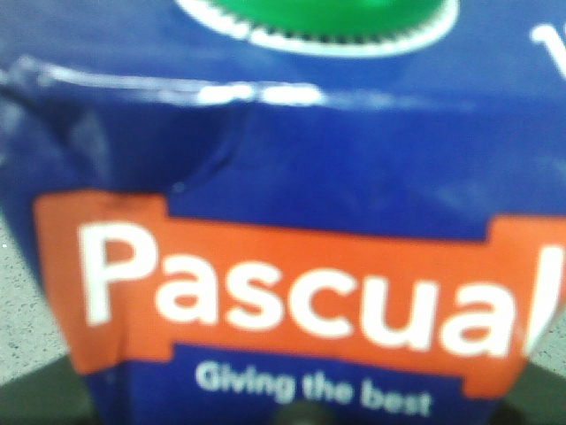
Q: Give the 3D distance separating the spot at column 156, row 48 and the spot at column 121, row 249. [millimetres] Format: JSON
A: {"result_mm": 25}
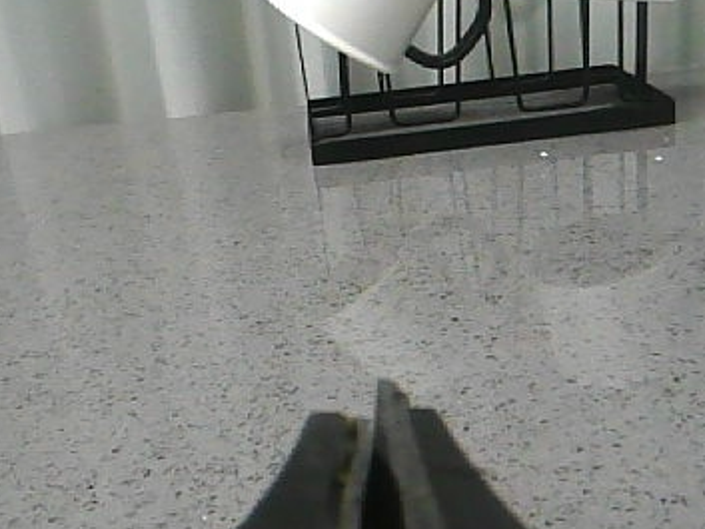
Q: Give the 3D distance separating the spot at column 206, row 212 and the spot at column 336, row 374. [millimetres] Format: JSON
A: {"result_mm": 219}
